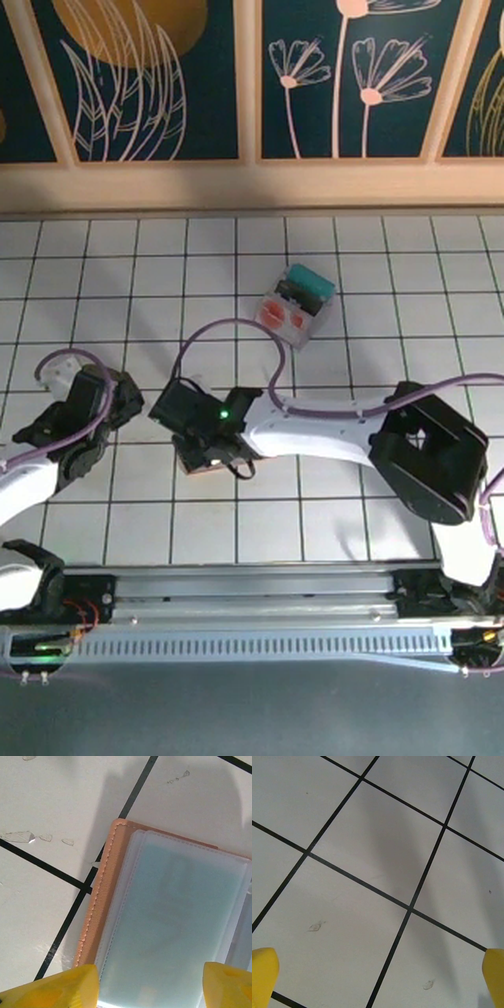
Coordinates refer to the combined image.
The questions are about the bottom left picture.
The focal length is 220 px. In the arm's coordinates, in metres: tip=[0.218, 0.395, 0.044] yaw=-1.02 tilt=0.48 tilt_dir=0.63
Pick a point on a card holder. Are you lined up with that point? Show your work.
Card holder: at (95, 926)
Going straight down, the gripper lands at: (151, 959)
Error right in the picture ~ -0.031 m
Error up in the picture ~ 0.018 m
Picture right, in the arm's axes = (cos(yaw), sin(yaw)) = (cos(-1.02), sin(-1.02)) = (0.523, -0.852)
Picture up, in the arm's axes = (-sin(yaw), cos(yaw)) = (0.852, 0.523)
Move = error right * picture right + error up * picture up = -0.031 * (0.523, -0.852) + 0.018 * (0.852, 0.523) = (-0.001, 0.036) m
Goal = tip + move = (0.218, 0.395) + (-0.001, 0.036) = (0.217, 0.431) m
Length of the move = sqrt((-0.001)**2 + 0.036**2) = 0.036 m
Lined up (within 0.02 m)? 0.036 >= 0.02, so no
